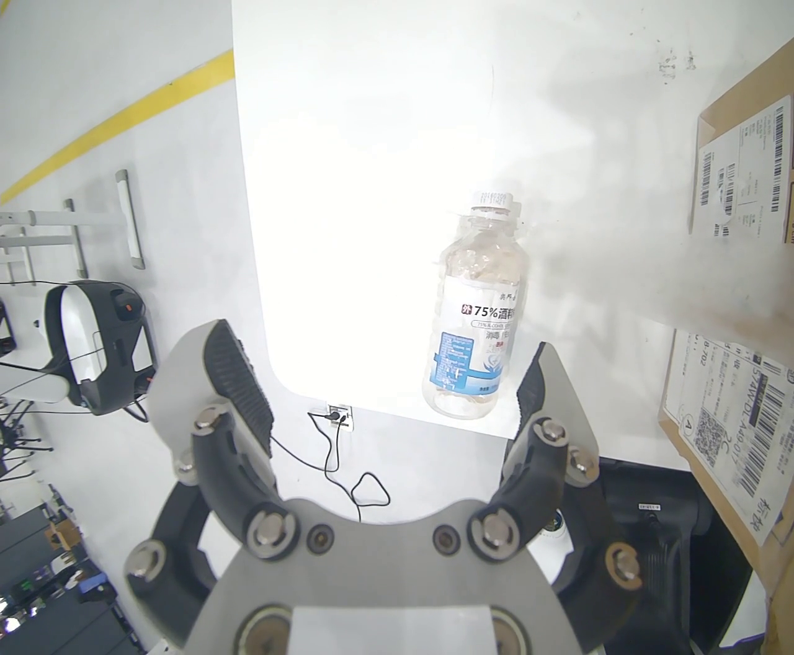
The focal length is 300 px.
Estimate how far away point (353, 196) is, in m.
0.30
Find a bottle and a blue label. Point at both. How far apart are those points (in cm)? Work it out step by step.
Bottle: at (484, 267), depth ≈ 21.2 cm
Blue label: at (453, 374), depth ≈ 23.4 cm
Difference in the image plane ≈ 8.2 cm
Depth difference = 23.4 - 21.2 = 2.2 cm
Total distance = √(difference in the image plane² + depth difference²) = √(8.2² + 2.2²) = 8.5 cm
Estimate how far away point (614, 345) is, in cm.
23.9
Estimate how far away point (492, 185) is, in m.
0.25
